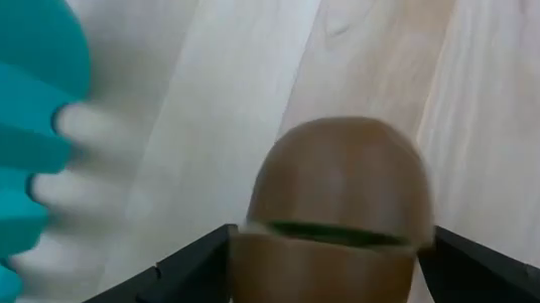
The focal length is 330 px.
For alignment with the tupperware at pixel column 16, row 132, what lateral step should the arm take? Just about 0.093 metres left.
Looking at the wrist camera feed, what's the up/down separation between the tupperware at pixel column 16, row 132 and the gripper's pointing line? Roughly 0.037 metres up.
